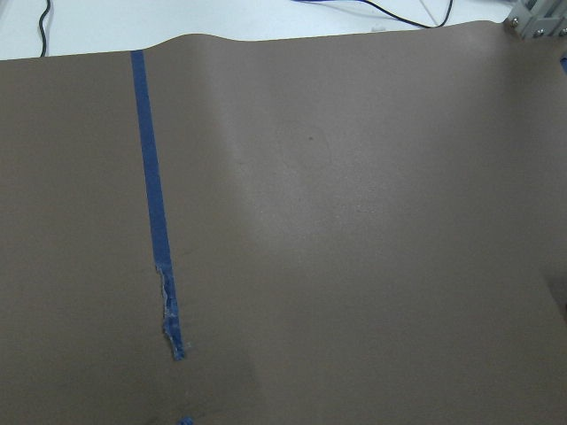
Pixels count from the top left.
[INFO] the spot at pixel (111,404) z-depth: 217 mm
[INFO] distance from the spot at pixel (493,128) to the spot at pixel (553,222): 92 mm
[INFO] spatial distance the spot at pixel (111,404) to the spot at pixel (367,67): 324 mm
[INFO] est. distance the spot at pixel (384,106) to the spot at pixel (258,55): 119 mm
